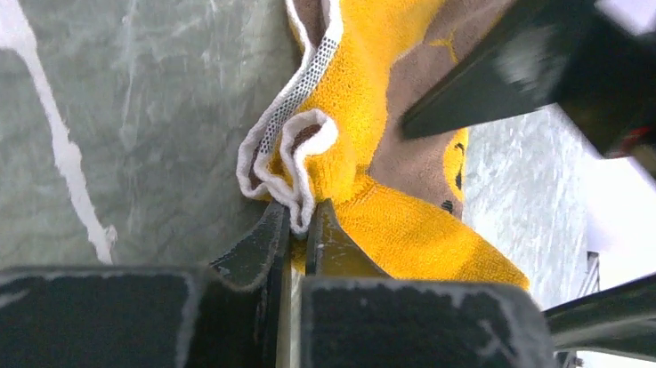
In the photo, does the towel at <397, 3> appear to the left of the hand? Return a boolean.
false
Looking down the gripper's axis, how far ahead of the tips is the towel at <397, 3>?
Approx. 8.3 cm.
